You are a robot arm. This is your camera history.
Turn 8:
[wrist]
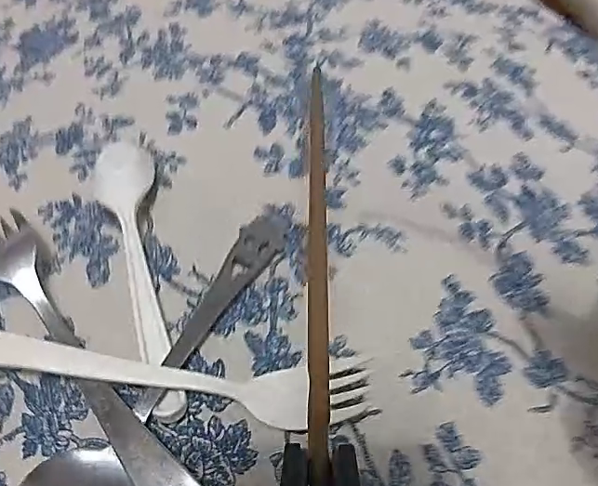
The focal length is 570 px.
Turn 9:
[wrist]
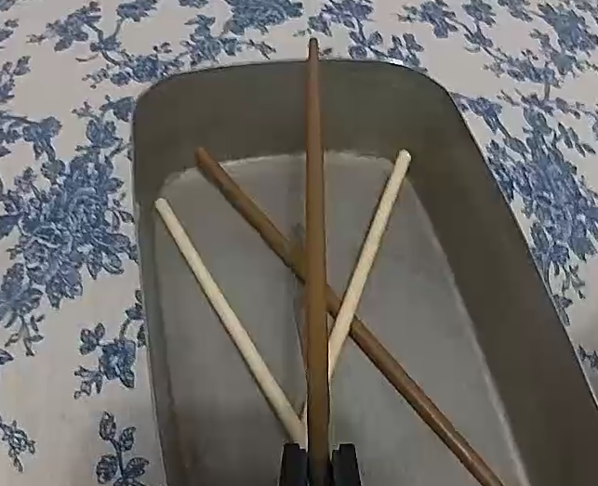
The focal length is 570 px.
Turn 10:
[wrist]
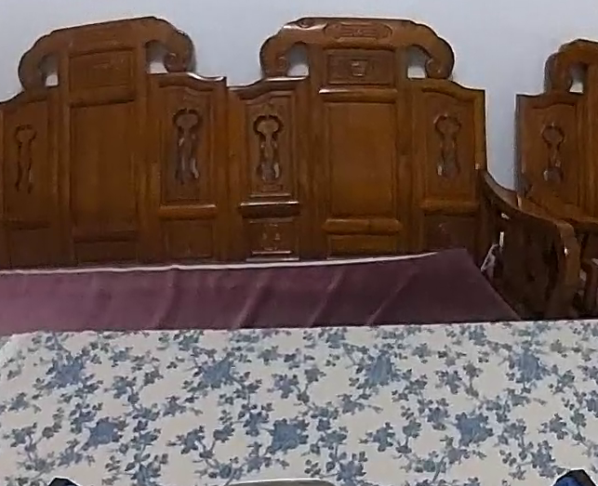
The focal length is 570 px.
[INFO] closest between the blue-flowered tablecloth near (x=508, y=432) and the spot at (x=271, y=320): The blue-flowered tablecloth near (x=508, y=432).
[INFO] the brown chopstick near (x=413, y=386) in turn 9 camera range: 20 centimetres.
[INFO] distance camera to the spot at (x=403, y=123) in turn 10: 153 centimetres.
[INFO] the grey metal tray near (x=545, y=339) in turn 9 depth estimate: 17 centimetres.
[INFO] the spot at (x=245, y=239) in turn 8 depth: 24 centimetres.
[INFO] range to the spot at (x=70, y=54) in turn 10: 149 centimetres.
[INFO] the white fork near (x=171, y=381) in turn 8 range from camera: 19 centimetres.
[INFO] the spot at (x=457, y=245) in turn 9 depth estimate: 23 centimetres.
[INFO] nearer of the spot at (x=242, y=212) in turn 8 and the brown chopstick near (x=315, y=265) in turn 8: The brown chopstick near (x=315, y=265) in turn 8.
